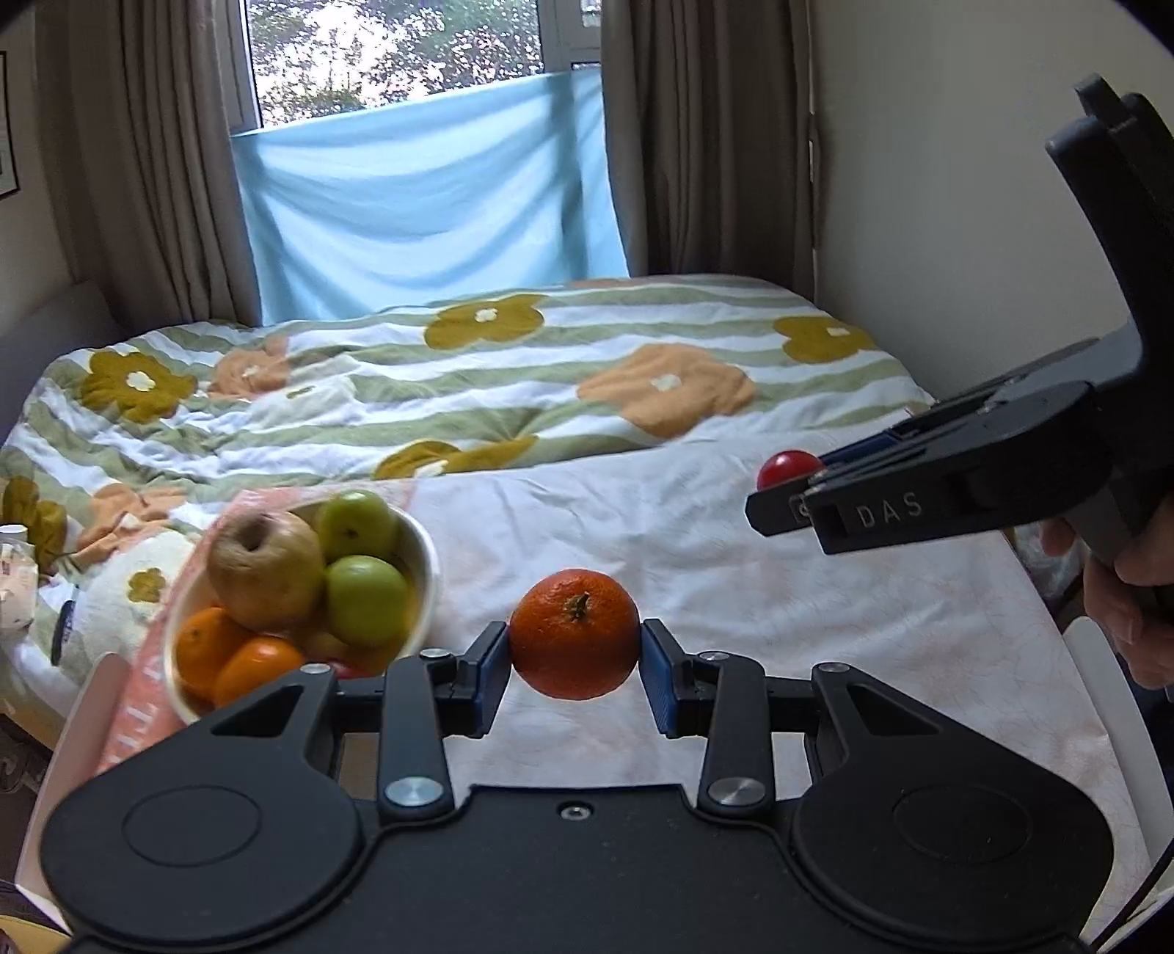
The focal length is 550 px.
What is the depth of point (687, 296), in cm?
112.2
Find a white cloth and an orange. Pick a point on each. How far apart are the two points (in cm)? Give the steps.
White cloth: pixel (734, 558), depth ≈ 34.0 cm
Orange: pixel (574, 635), depth ≈ 13.4 cm
Difference across the image ≈ 10.2 cm
Depth difference = 34.0 − 13.4 = 20.6 cm
Straight-line distance = √(difference across the image² + depth difference²) = √(10.2² + 20.6²) = 23.0 cm
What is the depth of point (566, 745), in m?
0.255
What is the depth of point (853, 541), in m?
0.131
